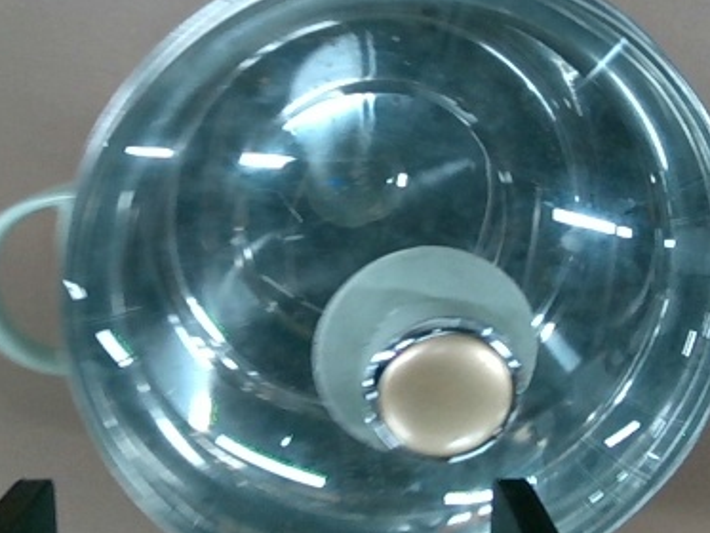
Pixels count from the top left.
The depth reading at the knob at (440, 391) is 8 inches.
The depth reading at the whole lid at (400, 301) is 8 inches.
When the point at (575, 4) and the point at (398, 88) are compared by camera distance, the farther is the point at (398, 88).
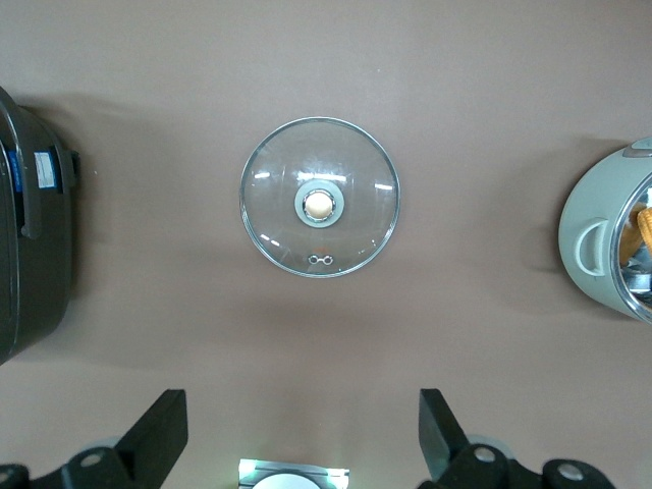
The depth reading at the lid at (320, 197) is 21 inches.
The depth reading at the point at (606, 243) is 19 inches.
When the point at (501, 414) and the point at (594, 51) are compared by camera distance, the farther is the point at (501, 414).
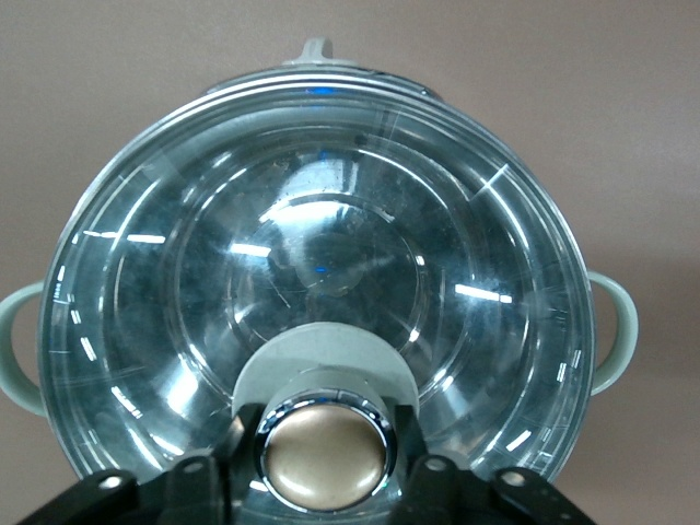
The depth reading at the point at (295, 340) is 6 inches.
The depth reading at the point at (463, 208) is 7 inches.
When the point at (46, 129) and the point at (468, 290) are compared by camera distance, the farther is the point at (46, 129).
